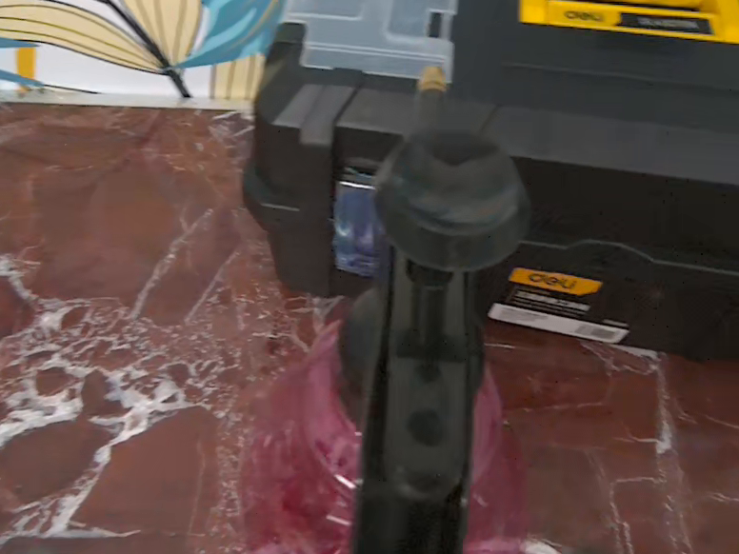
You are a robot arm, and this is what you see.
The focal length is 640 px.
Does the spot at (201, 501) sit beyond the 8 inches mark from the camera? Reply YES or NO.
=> YES.
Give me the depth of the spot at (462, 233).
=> Around 5 inches.
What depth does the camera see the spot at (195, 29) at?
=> Around 21 inches.
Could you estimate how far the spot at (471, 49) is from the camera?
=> Around 14 inches.
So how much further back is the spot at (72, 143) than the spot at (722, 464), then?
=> Around 4 inches.
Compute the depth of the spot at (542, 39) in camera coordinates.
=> Around 14 inches.
